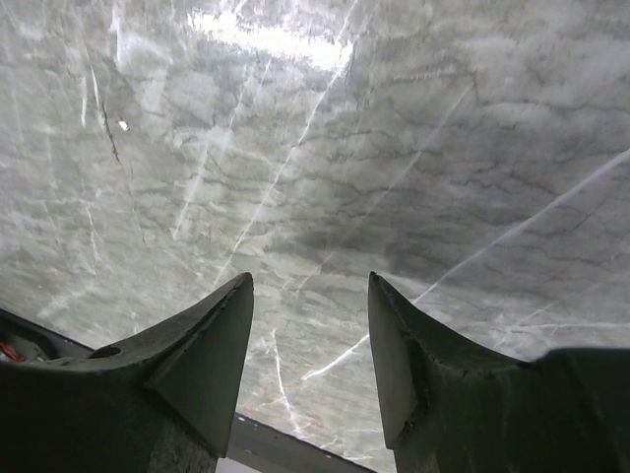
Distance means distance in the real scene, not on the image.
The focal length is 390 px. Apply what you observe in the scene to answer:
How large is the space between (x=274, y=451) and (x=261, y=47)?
0.345 metres

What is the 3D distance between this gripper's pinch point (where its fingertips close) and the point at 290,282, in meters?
0.036

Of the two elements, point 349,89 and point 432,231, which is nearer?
point 349,89

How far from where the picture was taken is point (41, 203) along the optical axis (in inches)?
8.56

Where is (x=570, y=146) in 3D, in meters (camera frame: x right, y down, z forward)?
(0.066, -0.024, 0.103)

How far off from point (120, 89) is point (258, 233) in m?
0.076

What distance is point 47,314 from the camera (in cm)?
33.6

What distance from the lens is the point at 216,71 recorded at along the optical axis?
0.125m

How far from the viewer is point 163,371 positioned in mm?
68

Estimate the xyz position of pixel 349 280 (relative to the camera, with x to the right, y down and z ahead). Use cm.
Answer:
(1.2, 2.0, 16.8)

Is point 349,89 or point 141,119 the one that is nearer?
point 349,89

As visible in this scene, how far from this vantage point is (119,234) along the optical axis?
209 mm

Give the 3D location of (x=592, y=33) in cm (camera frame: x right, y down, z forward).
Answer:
(6.1, -4.5, 8.6)

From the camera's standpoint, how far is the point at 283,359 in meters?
0.235

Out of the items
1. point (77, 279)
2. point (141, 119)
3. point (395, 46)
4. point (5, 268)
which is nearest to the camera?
point (395, 46)

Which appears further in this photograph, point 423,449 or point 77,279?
point 77,279

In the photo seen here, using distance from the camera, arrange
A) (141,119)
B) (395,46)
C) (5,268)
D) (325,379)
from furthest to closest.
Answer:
1. (5,268)
2. (325,379)
3. (141,119)
4. (395,46)

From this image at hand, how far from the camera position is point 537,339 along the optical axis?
0.152 m

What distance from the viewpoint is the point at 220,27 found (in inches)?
4.54

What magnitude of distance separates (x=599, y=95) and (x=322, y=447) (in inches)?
12.06

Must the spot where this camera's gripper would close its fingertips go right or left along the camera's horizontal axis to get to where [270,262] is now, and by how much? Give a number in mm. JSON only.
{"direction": "left", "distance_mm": 19}

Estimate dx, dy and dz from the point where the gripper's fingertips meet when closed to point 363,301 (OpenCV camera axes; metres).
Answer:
(0.024, 0.011, 0.024)

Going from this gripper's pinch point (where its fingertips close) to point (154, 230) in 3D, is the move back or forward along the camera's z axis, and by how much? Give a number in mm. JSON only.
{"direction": "forward", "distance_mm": 46}

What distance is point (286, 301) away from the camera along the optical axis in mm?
194

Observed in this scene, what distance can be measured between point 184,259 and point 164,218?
2.7 centimetres

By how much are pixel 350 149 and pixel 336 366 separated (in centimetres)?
13.7

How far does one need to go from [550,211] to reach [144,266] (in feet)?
0.667
